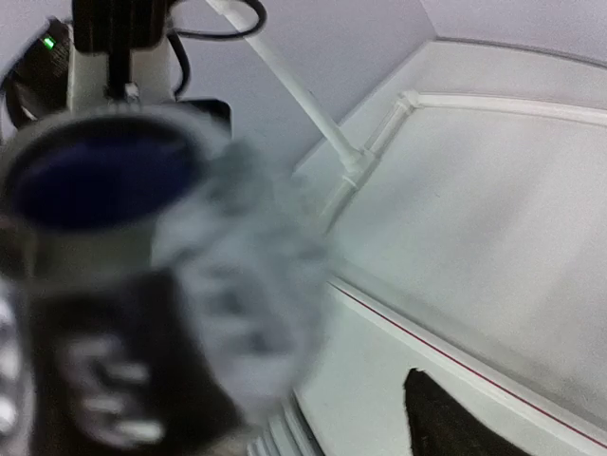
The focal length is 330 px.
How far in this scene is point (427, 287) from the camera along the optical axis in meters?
0.376

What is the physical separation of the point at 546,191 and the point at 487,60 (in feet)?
1.170

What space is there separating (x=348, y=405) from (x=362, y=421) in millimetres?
29

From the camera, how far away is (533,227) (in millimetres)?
317

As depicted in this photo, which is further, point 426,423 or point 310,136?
point 310,136

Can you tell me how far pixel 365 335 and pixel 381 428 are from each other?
12.1 centimetres

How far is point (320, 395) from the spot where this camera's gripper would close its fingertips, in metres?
0.331

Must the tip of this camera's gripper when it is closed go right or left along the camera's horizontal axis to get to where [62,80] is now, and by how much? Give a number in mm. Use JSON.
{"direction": "left", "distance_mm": 137}

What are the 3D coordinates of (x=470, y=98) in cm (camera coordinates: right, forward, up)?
(29.8, 47.6, 22.3)

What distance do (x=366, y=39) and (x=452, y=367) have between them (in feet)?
2.289

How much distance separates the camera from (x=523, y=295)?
28.9 cm

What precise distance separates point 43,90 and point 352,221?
0.456m

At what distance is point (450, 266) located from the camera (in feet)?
1.208

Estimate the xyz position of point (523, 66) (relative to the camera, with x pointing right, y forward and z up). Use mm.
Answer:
(416, 450, 298)

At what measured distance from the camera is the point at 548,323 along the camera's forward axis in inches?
9.99

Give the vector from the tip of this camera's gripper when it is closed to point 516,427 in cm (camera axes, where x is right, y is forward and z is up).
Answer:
(20.5, 12.7, -13.6)

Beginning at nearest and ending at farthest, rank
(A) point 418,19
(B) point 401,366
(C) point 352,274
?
(B) point 401,366
(C) point 352,274
(A) point 418,19

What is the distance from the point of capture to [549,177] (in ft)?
1.081

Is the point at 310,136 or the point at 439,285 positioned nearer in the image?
the point at 439,285

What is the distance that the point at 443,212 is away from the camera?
41.7 centimetres

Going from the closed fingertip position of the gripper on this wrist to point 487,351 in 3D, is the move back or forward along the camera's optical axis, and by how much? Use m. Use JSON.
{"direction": "forward", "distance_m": 0.190}

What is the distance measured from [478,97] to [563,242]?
11.70 inches

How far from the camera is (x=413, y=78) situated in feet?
2.097

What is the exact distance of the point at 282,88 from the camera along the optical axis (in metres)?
0.658

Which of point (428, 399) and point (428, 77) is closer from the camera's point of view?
point (428, 399)

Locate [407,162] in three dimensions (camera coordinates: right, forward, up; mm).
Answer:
(183, 514, 109)

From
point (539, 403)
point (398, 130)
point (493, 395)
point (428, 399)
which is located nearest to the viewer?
point (428, 399)
